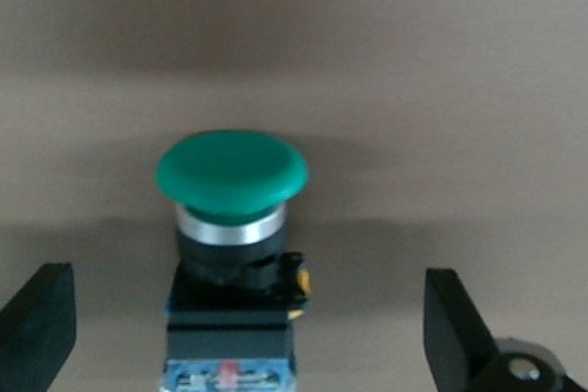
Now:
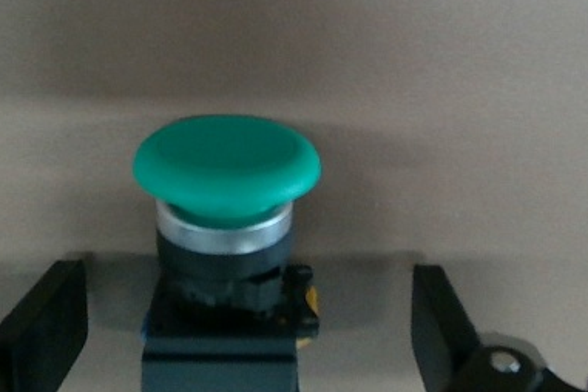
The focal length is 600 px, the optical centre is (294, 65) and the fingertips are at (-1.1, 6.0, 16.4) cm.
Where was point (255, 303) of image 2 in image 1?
[256, 283]
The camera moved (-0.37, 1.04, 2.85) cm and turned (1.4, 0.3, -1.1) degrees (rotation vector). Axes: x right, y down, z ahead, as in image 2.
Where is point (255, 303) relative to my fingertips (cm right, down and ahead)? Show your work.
In image 1: (256, 283)
Lens distortion: small
Corrected for the turn = (256, 283) rotated by (-1.4, -0.3, 1.1) degrees = (248, 299)
Parallax in x = 248 - 255 = -7 px, too small to triangulate
Depth: about 12.2 cm
Right of the camera = (x - centre x) * depth / focal length = (255 - 294) * 12.2 / 600 = -0.8 cm
Down from the camera = (y - centre y) * depth / focal length = (303 - 65) * 12.2 / 600 = 4.8 cm
From the fingertips = (right, down, depth) - fingertips = (-0.8, 4.8, 12.2) - (-1.1, 6.0, 16.4) = (0.3, -1.2, -4.2) cm
Between the fingers? maybe
